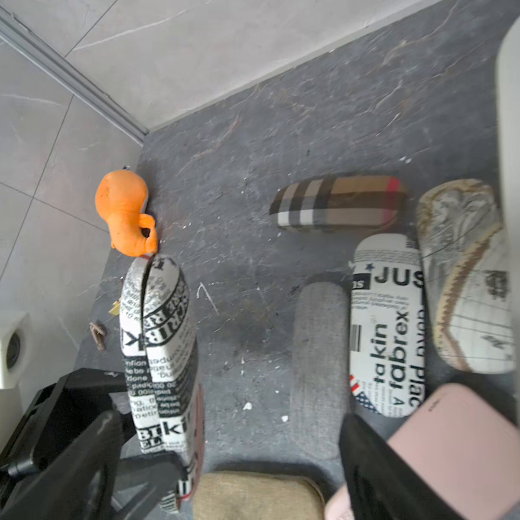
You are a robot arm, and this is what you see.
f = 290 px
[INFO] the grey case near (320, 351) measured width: 6 cm
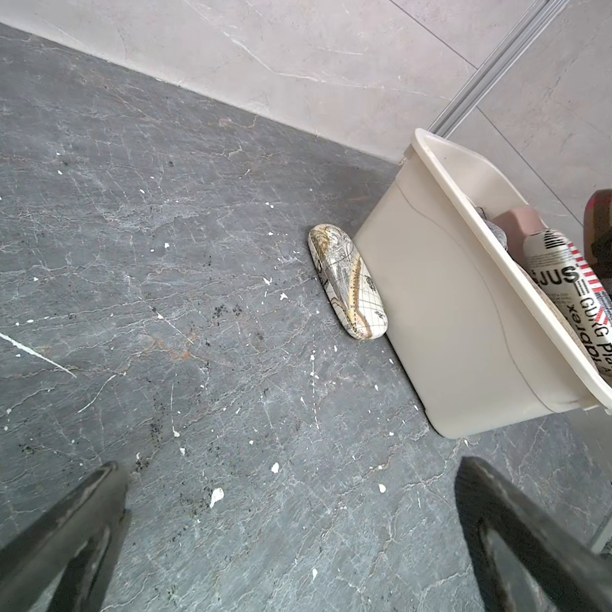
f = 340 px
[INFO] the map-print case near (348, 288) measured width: 6 cm
